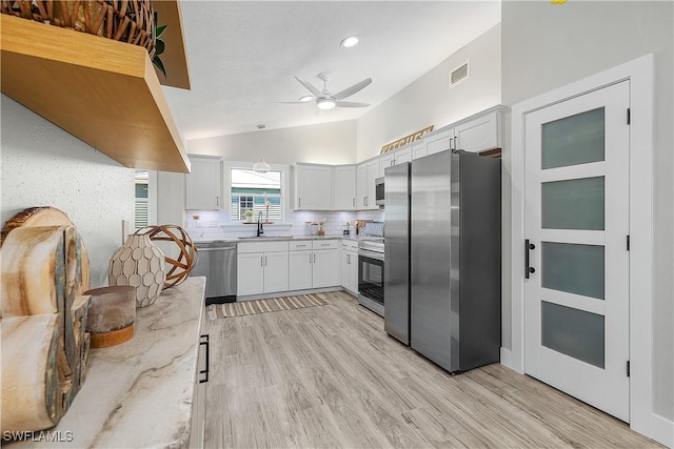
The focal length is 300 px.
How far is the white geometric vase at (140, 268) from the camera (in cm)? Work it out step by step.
Endpoints: (148, 233), (108, 285)
True size ~ 22.4 cm
Apparent size = sqrt((148 - 108)**2 + (285 - 233)**2) = 66 px
Depth = focal length * true size / apparent size = 300 * 22.4 / 66 = 101.8 cm
